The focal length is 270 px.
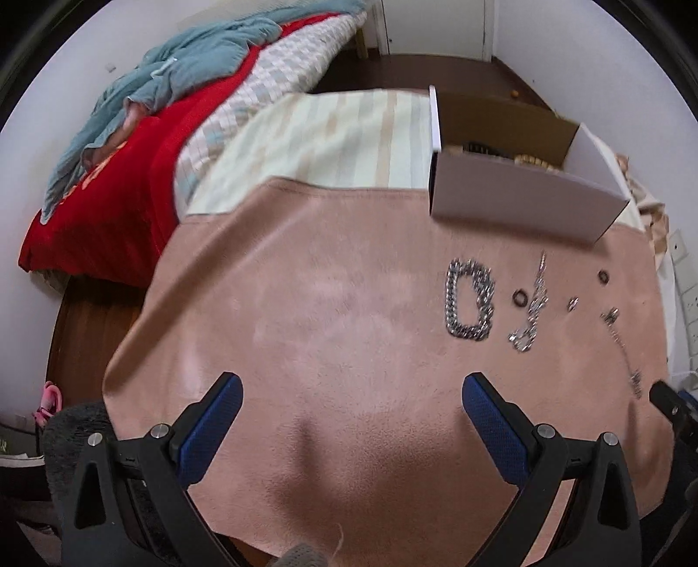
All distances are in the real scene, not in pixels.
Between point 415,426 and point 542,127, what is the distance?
317mm

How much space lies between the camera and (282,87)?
417 mm

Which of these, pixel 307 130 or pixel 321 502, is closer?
pixel 321 502

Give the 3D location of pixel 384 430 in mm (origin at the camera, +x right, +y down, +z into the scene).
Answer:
(22, 88, 158)

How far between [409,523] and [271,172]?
1.131ft

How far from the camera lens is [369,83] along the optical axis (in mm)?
1236

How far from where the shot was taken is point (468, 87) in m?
1.132

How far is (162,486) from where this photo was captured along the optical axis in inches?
1.59

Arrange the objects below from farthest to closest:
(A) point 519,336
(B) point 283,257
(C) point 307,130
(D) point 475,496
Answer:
(C) point 307,130 → (B) point 283,257 → (A) point 519,336 → (D) point 475,496

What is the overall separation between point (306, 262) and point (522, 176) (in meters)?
0.182

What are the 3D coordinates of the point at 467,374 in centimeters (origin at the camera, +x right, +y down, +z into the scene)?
(7.9, 5.3, 16.4)

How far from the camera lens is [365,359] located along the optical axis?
179mm

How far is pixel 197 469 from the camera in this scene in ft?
0.204

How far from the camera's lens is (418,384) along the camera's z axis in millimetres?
167

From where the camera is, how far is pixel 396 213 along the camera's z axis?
0.737 ft

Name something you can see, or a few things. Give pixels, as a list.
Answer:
- chunky silver chain bracelet [469, 304]

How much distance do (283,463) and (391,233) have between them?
197 mm

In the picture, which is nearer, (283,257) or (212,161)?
(283,257)
